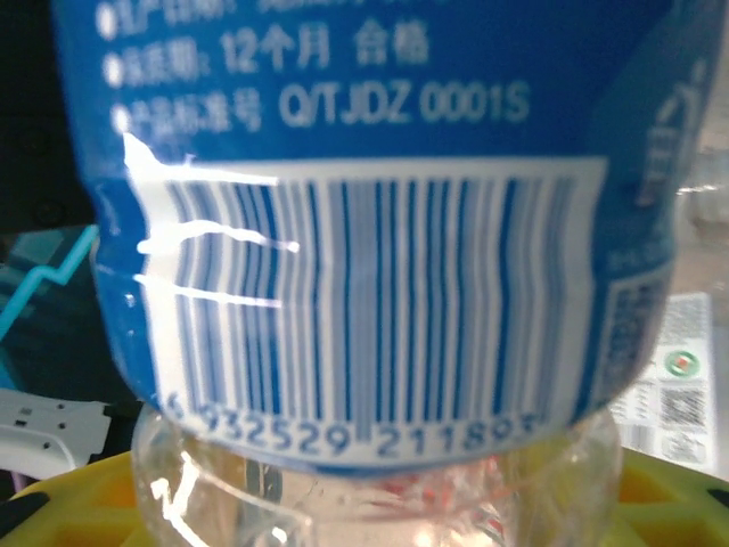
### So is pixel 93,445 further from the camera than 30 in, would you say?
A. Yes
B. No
B

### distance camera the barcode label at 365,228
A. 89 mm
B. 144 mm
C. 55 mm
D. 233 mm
C

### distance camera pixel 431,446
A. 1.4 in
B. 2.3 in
B

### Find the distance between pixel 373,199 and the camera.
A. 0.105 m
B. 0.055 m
B

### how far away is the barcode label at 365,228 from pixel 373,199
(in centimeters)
0.4 cm

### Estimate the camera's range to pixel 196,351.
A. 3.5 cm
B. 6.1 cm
B

